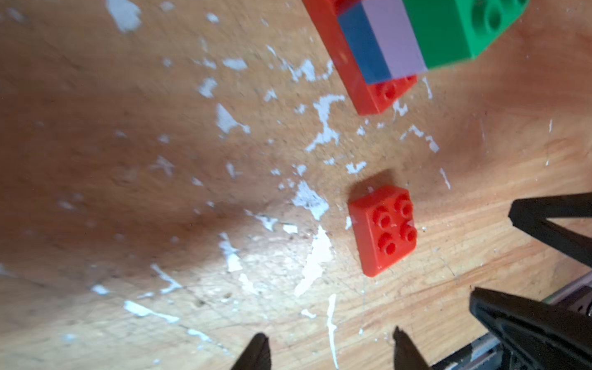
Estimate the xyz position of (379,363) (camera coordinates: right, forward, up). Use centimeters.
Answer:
(6.1, 19.2, -12.0)

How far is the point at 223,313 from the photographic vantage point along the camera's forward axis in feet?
0.47

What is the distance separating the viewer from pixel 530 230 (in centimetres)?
15.9

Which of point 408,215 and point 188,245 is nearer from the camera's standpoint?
point 188,245

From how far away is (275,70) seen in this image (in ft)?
0.45

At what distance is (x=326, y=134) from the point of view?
15.1 cm

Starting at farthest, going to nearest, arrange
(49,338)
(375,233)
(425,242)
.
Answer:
(425,242) > (375,233) > (49,338)

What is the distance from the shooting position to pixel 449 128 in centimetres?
18.7

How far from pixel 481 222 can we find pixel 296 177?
0.17 m

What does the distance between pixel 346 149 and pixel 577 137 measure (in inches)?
11.43

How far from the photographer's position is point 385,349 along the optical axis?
0.19 metres

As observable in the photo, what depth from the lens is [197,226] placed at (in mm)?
133

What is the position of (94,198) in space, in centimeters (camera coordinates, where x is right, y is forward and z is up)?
(-7.7, 11.7, -0.5)

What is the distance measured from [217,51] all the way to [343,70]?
0.06 meters

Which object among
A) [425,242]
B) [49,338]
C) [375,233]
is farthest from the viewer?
[425,242]

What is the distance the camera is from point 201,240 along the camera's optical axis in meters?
0.13

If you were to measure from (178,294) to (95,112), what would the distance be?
0.256 feet

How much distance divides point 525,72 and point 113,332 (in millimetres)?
317

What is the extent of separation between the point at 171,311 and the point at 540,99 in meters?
0.32

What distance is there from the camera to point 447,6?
0.08m

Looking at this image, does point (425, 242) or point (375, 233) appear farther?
point (425, 242)

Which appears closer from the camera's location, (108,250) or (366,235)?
(108,250)

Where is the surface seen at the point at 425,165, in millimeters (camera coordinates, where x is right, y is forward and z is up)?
(89, 183, 13)
